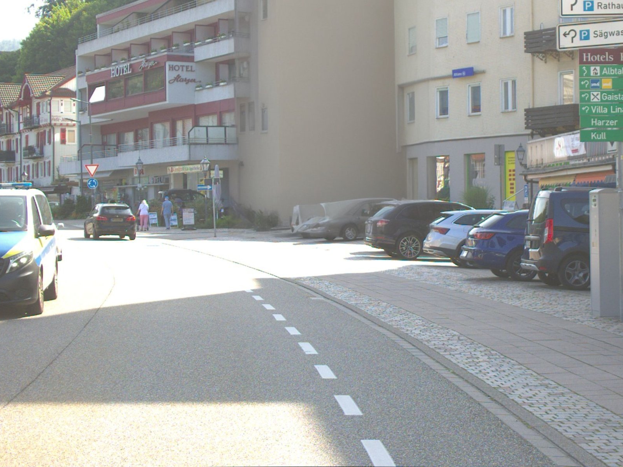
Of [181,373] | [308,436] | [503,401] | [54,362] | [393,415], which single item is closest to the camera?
[308,436]

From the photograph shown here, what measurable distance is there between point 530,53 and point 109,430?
59.0m

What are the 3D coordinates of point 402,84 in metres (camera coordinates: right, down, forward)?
(5.07, -8.23, 74.24)

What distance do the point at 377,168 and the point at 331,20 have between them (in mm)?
9678

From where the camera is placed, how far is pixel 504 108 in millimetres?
67535

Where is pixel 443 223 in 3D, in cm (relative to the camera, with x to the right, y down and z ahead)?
(333, -25, 3358)

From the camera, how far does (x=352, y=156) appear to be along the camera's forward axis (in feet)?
257

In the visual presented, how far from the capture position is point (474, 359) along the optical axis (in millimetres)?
13710

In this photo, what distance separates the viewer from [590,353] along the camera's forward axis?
1397 cm

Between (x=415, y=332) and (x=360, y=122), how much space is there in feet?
202

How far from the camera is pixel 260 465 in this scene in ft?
26.4

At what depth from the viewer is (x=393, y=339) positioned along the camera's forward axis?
15.6m

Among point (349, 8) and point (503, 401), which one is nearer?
point (503, 401)

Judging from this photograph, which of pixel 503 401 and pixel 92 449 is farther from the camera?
pixel 503 401

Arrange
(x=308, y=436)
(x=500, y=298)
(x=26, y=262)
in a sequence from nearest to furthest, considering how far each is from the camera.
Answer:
(x=308, y=436)
(x=26, y=262)
(x=500, y=298)

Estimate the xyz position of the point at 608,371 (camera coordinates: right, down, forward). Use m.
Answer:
(2.79, 1.29, 12.52)

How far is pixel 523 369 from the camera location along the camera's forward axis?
12823mm

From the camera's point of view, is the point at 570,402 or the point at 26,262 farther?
the point at 26,262

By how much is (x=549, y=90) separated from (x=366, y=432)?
57455 mm

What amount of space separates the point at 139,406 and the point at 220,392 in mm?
931

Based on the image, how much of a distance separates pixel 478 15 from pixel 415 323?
5303cm

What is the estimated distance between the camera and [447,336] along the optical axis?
52.5ft

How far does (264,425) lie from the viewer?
9.44m
